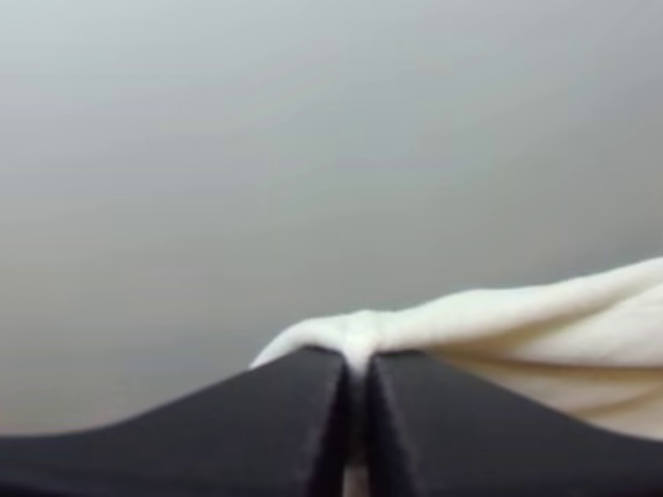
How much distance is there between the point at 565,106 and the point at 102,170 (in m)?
0.600

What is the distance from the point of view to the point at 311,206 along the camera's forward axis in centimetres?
74.2

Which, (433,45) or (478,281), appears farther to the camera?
(478,281)

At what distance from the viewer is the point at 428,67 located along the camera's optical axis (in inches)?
28.25

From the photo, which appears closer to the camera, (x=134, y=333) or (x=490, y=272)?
(x=134, y=333)

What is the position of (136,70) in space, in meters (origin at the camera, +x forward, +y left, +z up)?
(0.640, 0.218, 0.193)

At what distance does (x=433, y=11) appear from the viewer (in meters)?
0.696

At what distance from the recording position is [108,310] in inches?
28.37

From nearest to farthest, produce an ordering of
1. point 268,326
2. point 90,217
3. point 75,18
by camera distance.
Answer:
point 75,18 < point 90,217 < point 268,326

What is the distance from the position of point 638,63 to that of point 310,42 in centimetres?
48.4

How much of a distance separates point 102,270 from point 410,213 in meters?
0.387

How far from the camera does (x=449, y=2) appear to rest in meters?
0.697

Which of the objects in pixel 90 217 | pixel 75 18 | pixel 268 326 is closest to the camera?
pixel 75 18

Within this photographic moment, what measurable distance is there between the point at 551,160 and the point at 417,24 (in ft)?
0.887

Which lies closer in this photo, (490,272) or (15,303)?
(15,303)

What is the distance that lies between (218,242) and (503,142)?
38.4 centimetres

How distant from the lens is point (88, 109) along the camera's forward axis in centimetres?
64.0

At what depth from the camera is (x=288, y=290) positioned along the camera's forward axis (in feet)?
2.532

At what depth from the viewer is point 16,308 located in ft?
2.268

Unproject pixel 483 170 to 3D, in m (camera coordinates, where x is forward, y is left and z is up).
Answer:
(0.784, -0.198, 0.100)

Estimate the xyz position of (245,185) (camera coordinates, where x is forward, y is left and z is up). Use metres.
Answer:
(0.713, 0.100, 0.073)

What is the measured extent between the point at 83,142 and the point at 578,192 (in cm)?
66.1

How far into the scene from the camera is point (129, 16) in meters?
0.618
